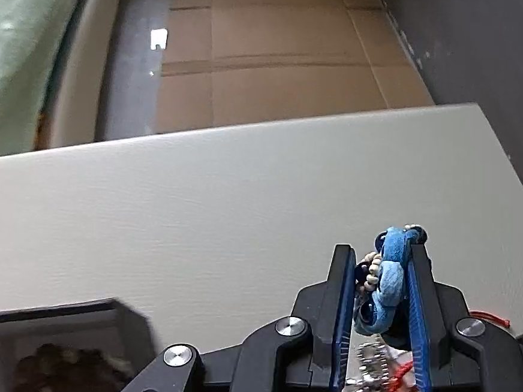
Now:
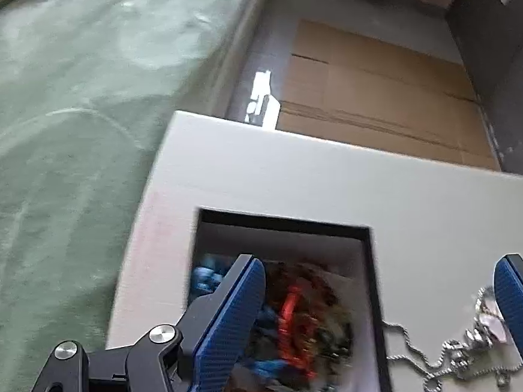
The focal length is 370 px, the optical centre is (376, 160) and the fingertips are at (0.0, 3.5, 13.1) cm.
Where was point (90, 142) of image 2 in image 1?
out of view
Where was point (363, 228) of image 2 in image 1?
[109, 302]
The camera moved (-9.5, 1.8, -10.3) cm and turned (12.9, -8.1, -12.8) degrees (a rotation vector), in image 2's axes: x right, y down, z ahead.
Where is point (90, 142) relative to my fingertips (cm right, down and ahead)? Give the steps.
Match in image 1: out of view, so can't triangulate
Estimated depth: about 23.3 cm
Right of the camera: about -23.2 cm
Down from the camera: about -1.4 cm
From the fingertips = (right, down, depth) - fingertips = (-23.2, -1.4, 23.3) - (0.0, 3.5, 13.1) = (-23.2, -4.9, 10.2) cm
Would the fingertips close on that exact spot? no
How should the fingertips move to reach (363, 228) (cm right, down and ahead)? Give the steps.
Match in image 1: (109, 302)
Lens distortion: too large to triangulate
Estimated depth: about 21.4 cm
Right of the camera = (x - centre x) * depth / focal length = (363 - 376) * 21.4 / 370 = -0.8 cm
Down from the camera = (y - centre y) * depth / focal length = (228 - 160) * 21.4 / 370 = 3.9 cm
From the fingertips = (right, down, depth) - fingertips = (-0.8, 3.9, 21.4) - (0.0, 3.5, 13.1) = (-0.8, 0.4, 8.3) cm
Would the fingertips close on that exact spot? no
